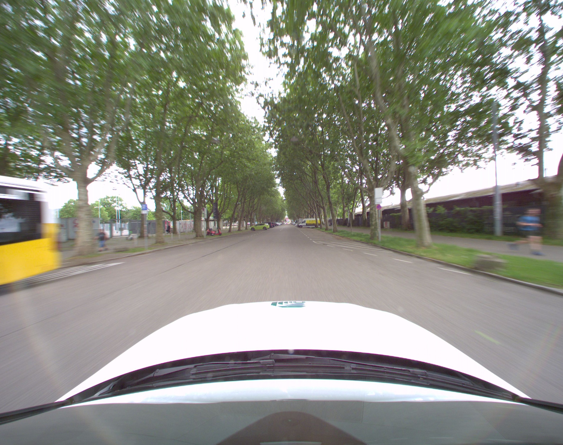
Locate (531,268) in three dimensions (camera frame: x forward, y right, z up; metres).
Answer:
(6.11, 7.13, -1.34)

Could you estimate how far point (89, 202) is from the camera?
39.1 ft

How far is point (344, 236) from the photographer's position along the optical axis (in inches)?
994

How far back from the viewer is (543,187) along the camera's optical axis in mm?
11713

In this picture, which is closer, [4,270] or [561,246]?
[4,270]

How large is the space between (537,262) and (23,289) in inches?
597

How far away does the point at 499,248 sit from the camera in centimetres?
1016

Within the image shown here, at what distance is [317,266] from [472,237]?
14322 mm

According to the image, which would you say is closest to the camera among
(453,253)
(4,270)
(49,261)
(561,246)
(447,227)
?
(4,270)

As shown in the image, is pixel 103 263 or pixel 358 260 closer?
pixel 358 260

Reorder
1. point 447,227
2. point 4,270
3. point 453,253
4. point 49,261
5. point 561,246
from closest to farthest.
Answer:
point 4,270 → point 49,261 → point 453,253 → point 561,246 → point 447,227

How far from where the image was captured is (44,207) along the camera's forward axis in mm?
6297

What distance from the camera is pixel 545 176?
466 inches

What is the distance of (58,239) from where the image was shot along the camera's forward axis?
664 cm

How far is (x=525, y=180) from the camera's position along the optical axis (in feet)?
41.3

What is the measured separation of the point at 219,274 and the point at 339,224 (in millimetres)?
60478

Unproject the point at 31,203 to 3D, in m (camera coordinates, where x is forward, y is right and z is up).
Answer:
(6.15, -7.42, 0.51)

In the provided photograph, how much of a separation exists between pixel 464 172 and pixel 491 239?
737 inches

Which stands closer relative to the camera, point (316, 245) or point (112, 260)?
point (112, 260)

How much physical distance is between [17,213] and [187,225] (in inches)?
1825

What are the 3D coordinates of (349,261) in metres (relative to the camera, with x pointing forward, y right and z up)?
(8.21, 2.49, -1.56)

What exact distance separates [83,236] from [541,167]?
25761 mm

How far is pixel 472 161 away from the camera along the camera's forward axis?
2542 cm
